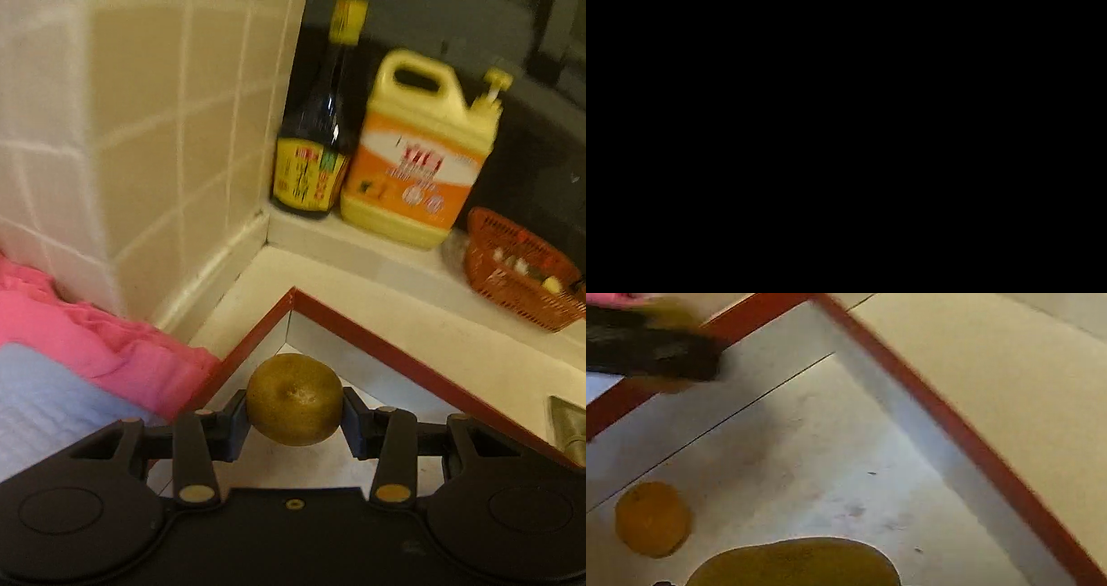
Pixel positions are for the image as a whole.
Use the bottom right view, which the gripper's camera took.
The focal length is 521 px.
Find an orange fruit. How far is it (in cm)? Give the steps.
Pixel: (653, 518)
Edges: (627, 490), (678, 549)
Apparent size = sqrt((678 - 627)^2 + (549 - 490)^2) = 78 px
Real size: about 4.4 cm
Depth = focal length * real size / apparent size = 521 * 4.4 / 78 = 29.4 cm
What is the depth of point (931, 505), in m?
0.243
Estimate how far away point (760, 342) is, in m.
0.301
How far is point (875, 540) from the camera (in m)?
0.245
